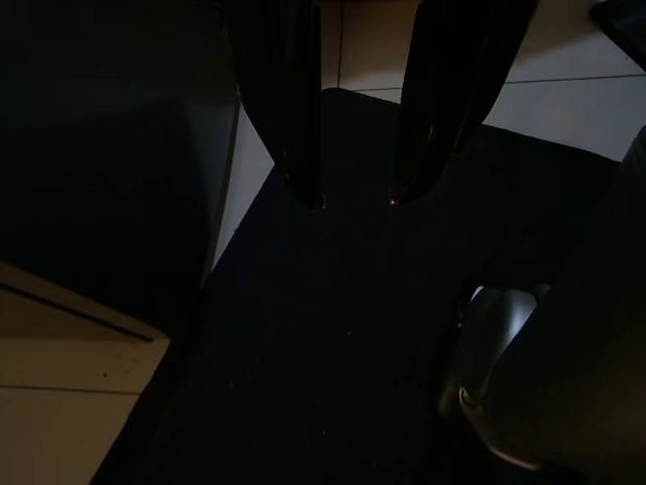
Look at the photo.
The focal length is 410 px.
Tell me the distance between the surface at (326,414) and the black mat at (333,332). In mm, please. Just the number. 98
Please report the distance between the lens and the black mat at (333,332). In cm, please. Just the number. 52.7
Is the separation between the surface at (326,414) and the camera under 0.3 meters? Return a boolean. False
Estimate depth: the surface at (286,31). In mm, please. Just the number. 63
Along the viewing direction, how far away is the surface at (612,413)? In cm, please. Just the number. 14.7
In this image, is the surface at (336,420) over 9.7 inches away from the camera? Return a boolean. True
